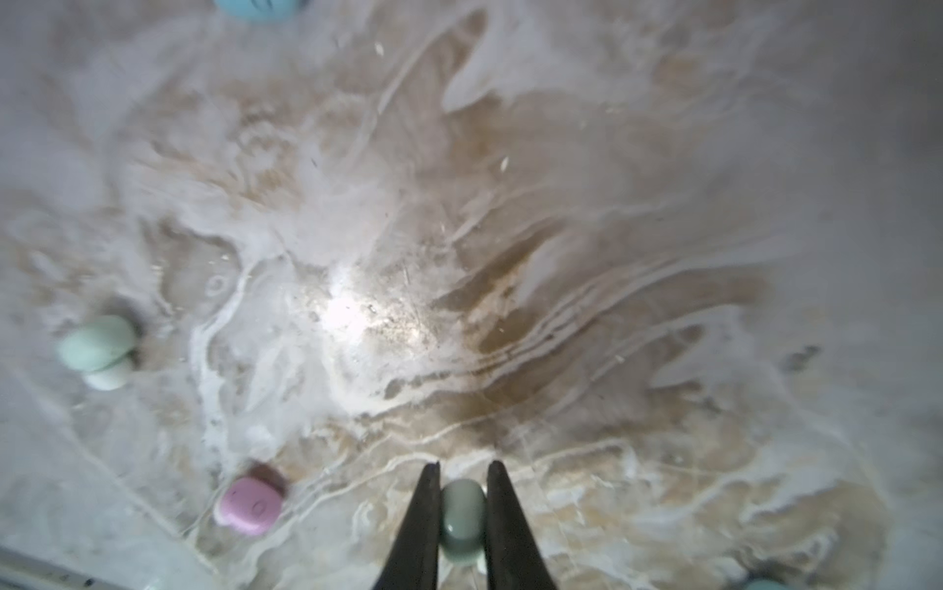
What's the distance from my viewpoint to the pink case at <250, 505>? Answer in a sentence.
That's 123mm.
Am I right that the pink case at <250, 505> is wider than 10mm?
Yep.
